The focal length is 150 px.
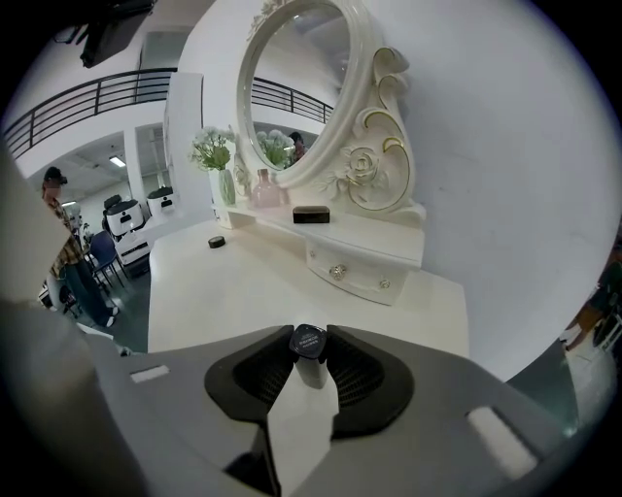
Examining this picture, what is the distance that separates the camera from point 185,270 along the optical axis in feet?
0.95

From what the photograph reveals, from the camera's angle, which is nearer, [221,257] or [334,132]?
[334,132]

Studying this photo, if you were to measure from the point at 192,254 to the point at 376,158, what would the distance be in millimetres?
506

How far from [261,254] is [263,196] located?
0.17 meters

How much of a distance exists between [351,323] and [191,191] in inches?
52.97

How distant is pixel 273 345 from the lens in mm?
77

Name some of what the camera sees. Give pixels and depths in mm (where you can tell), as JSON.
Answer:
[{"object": "dark cap", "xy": [309, 343], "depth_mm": 91}, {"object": "flower vase", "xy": [216, 160], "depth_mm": 407}, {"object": "black box", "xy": [312, 214], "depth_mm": 248}, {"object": "tabletop", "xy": [233, 290], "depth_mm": 240}, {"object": "small dark disc", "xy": [216, 241], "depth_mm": 385}, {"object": "oval mirror", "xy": [301, 87]}]

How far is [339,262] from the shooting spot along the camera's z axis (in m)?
0.22

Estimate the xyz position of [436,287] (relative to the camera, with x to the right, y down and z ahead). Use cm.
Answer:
(24.0, 6.9, 22.9)

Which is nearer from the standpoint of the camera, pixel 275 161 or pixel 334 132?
pixel 334 132

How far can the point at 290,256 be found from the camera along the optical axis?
0.34 metres

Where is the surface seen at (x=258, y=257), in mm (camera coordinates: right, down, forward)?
(-129, 14, 338)

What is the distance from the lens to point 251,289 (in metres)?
0.24

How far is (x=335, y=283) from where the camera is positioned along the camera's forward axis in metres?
0.24

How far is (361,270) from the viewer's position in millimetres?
199

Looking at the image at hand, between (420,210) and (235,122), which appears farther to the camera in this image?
(235,122)

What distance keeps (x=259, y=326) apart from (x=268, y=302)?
0.146 feet

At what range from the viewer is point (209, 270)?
0.29 meters
